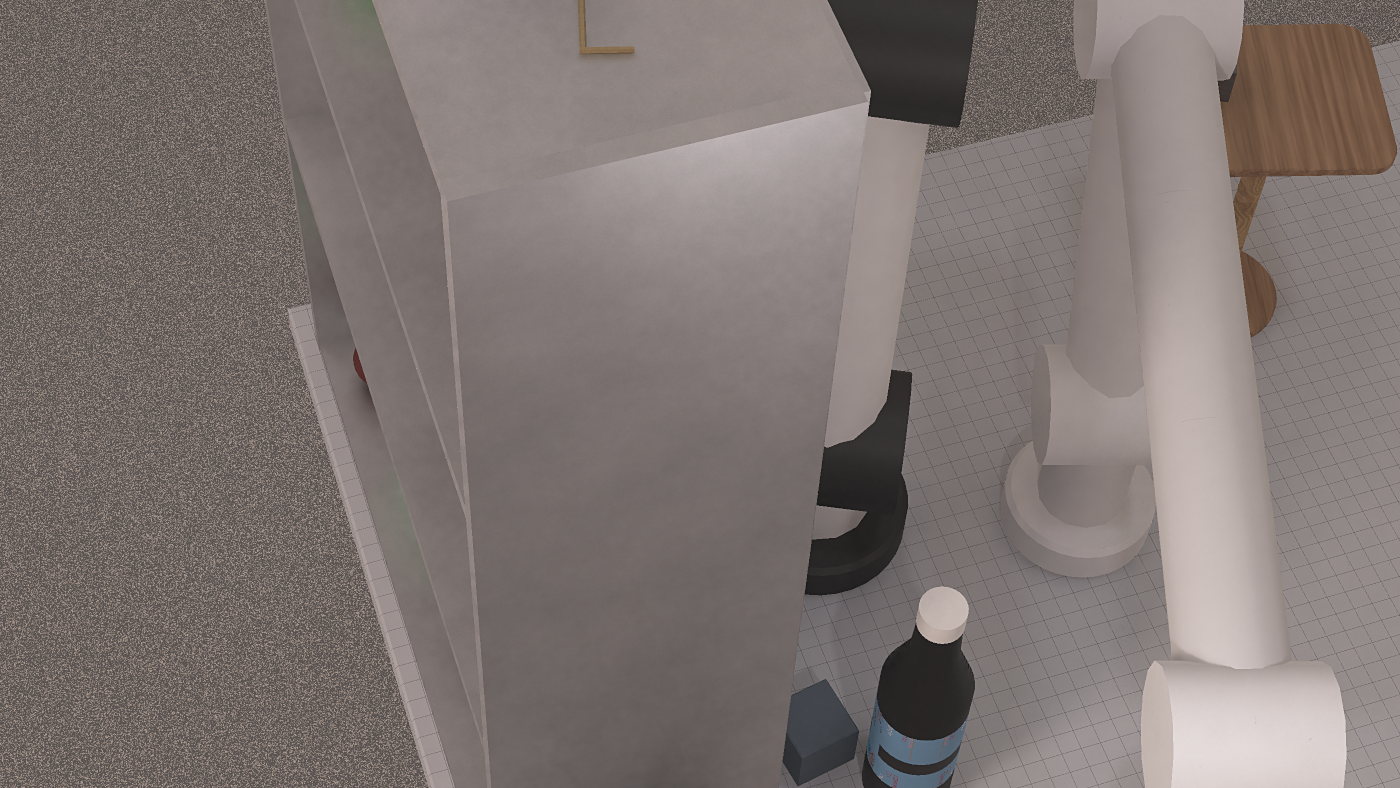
The estimated depth of the bottle at <922, 700> from the camera is five feet.
The segment joining the spot at pixel <659, 18> and the bottle at <922, 700> has a length of two feet.
The spot at pixel <507, 300> is at a depth of four feet.
The depth at the block at <818, 733> is six feet.
Going straight from the spot at pixel <507, 300> to the block at <818, 733> covers two feet.
